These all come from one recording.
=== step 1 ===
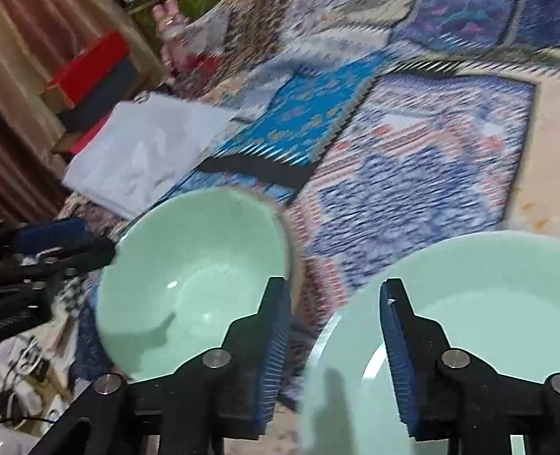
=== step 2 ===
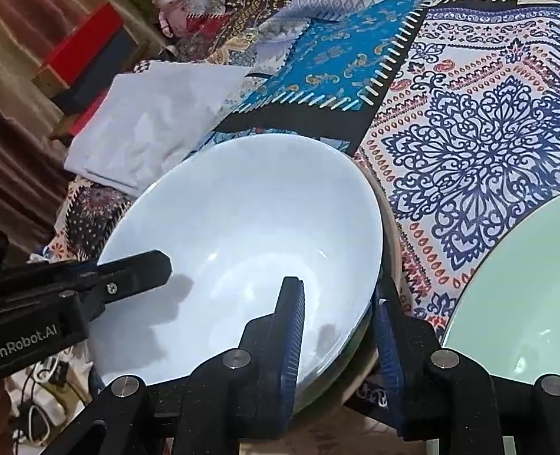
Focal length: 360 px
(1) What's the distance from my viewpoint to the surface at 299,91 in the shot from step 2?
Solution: 0.291 m.
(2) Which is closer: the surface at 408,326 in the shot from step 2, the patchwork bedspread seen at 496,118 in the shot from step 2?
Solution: The surface at 408,326 in the shot from step 2.
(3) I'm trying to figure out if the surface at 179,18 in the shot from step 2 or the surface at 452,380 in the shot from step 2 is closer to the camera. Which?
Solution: The surface at 452,380 in the shot from step 2.
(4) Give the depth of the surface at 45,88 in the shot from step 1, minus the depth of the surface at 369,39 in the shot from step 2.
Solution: 0.581 m.
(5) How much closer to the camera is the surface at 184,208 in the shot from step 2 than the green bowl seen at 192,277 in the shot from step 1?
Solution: 0.099 m.
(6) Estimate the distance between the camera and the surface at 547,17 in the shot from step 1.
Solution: 0.389 m.
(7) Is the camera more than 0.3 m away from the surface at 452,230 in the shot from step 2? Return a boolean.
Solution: False
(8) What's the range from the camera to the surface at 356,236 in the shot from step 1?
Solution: 0.260 m.
